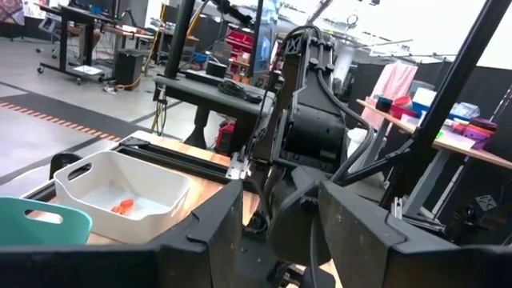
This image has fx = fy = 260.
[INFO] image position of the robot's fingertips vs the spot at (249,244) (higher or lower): Higher.
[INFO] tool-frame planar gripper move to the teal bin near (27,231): Left: 32.3 cm, down: 17.1 cm.
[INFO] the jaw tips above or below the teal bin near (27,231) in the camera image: Above.
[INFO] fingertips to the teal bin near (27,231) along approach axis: 18.9 cm.
